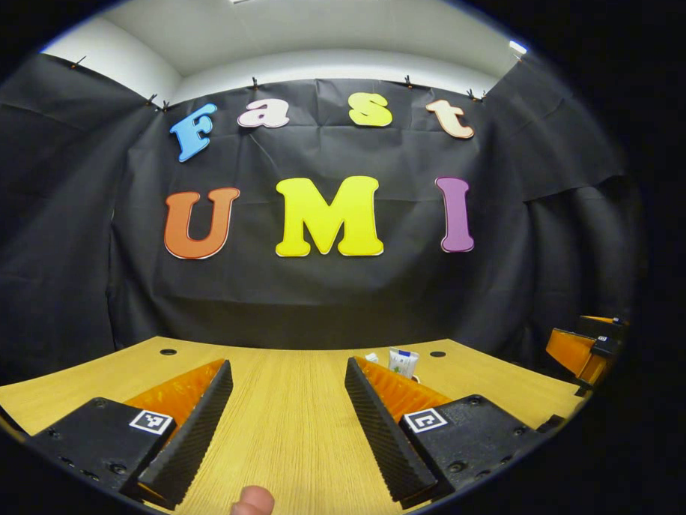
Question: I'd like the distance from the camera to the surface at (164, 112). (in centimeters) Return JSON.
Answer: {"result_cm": 53.8}

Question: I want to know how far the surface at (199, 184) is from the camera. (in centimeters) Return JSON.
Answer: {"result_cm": 52.4}

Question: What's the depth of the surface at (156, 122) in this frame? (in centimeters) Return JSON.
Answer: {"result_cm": 52.1}

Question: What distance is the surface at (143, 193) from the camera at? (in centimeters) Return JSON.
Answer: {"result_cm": 48.6}

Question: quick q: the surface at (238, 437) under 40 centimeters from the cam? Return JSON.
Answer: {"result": true}

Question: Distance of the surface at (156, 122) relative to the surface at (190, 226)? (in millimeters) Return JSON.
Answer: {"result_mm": 530}

